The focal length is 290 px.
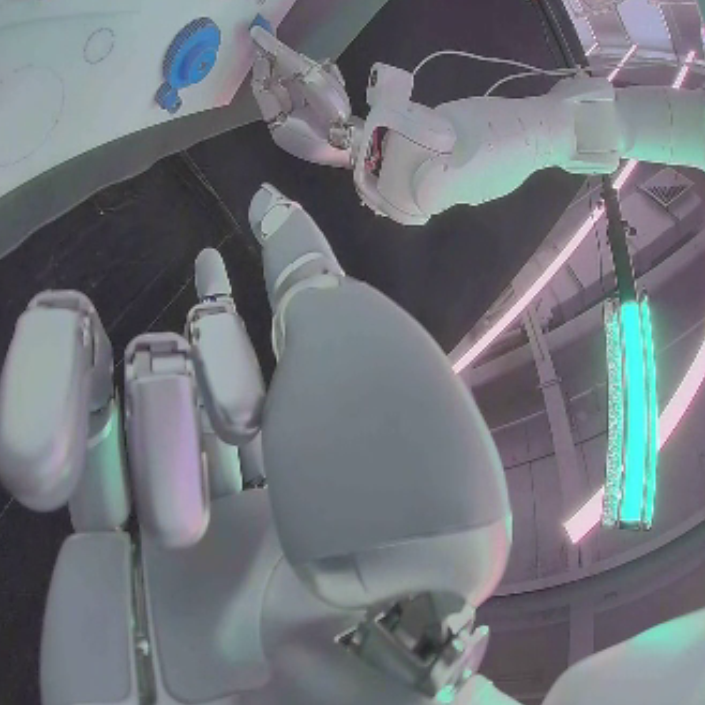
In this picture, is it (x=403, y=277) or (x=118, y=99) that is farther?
(x=403, y=277)

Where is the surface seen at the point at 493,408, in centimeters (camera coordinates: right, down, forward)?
(141.4, 45.5, 274.5)

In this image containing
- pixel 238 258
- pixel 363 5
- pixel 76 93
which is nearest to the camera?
pixel 76 93

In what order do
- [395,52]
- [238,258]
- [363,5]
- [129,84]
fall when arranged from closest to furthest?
[129,84]
[363,5]
[395,52]
[238,258]

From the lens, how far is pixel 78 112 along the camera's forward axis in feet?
0.366

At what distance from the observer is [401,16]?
0.539 m

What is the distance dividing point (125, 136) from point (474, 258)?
129.7 centimetres

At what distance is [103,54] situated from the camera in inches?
3.84

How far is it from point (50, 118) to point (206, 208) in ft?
2.497

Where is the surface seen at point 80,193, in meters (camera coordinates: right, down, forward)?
(-0.269, -0.125, 0.183)

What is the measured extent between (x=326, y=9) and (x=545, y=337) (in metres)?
3.145

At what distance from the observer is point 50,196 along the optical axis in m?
0.143

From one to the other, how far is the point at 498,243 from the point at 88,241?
150.2 centimetres

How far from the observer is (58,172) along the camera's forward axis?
13.6cm

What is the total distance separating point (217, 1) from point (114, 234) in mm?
627

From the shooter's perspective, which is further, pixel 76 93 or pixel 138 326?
pixel 138 326

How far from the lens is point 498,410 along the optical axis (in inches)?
107.37

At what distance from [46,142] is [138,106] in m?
0.097

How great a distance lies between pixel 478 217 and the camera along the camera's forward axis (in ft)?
3.690

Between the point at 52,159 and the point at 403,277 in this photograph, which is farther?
the point at 403,277

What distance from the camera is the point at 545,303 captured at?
2733mm

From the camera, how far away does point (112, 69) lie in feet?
0.375

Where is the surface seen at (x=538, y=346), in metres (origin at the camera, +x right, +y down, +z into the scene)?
(1.772, -0.010, 2.492)
